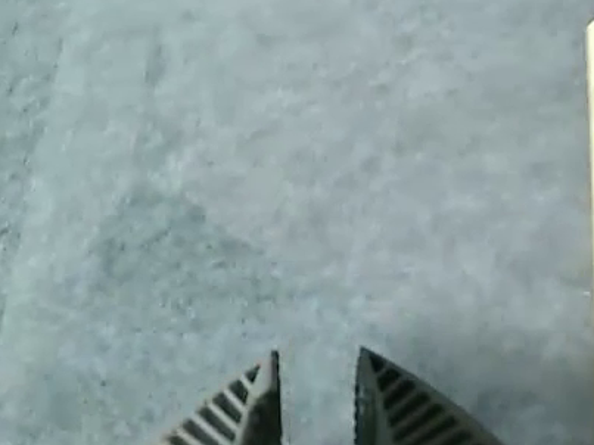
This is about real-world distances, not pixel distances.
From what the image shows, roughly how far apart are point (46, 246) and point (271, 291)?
92 mm

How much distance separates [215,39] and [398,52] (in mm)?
72

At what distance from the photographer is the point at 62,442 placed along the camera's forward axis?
192 mm

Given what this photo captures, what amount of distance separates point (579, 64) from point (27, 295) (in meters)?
0.184

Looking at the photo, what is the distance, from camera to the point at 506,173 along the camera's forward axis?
0.563 ft

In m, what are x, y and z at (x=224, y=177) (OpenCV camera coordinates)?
(-0.023, -0.014, 0.212)

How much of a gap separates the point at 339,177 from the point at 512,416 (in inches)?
3.26

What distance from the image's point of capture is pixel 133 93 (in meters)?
0.250

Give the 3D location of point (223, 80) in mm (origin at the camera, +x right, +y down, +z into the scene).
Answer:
(-25, -48, 233)

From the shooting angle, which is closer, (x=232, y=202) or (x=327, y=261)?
(x=327, y=261)

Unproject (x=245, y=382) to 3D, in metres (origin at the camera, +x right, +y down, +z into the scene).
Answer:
(-0.009, 0.029, 0.119)

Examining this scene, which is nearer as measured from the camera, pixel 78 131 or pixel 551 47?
pixel 551 47

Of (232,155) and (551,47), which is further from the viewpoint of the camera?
(232,155)

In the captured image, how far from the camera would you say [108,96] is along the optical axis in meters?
0.256

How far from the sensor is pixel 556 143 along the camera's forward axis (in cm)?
16.9

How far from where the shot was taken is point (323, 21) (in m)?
0.225

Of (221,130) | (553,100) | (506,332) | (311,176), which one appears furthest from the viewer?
(221,130)

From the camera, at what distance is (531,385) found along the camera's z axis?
0.145 metres

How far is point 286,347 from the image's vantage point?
0.175 metres

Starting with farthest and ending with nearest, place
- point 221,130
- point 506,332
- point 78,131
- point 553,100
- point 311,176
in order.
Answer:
point 78,131, point 221,130, point 311,176, point 553,100, point 506,332

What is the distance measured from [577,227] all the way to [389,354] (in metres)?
0.055

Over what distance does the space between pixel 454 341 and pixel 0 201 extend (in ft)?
0.591

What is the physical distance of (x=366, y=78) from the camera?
0.206 m
